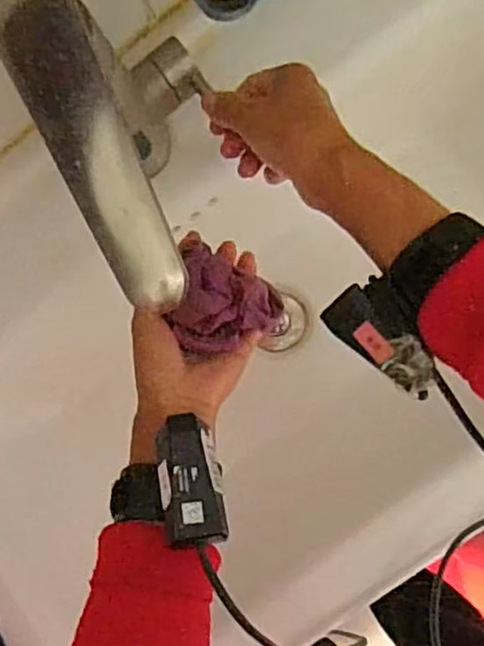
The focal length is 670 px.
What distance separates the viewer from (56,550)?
22.99 inches

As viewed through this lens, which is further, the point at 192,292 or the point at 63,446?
the point at 63,446

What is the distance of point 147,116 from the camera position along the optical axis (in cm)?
50.3

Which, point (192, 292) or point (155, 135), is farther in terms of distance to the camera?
point (155, 135)

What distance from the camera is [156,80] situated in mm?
493

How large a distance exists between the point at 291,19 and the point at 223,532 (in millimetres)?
461

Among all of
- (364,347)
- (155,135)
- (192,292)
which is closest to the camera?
(364,347)

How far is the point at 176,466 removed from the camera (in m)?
0.357

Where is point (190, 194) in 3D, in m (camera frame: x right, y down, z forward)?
(-0.046, -0.109, 0.592)

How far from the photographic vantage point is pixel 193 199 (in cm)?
59.4

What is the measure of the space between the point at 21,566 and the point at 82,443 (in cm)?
12.1

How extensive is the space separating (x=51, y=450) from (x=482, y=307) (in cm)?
41.7

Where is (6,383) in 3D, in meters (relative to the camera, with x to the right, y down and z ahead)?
(-0.214, 0.056, 0.596)

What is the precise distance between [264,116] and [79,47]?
0.390 ft

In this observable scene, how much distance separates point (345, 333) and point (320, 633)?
0.920 feet

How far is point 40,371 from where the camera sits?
604mm

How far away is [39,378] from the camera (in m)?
0.604

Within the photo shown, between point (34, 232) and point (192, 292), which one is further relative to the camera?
point (34, 232)

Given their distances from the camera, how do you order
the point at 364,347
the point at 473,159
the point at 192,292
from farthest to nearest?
1. the point at 473,159
2. the point at 192,292
3. the point at 364,347

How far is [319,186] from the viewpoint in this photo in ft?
1.294

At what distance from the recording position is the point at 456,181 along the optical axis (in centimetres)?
65.2

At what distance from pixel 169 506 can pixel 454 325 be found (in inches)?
6.97

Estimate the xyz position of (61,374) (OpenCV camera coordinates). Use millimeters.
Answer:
(-166, 48, 608)
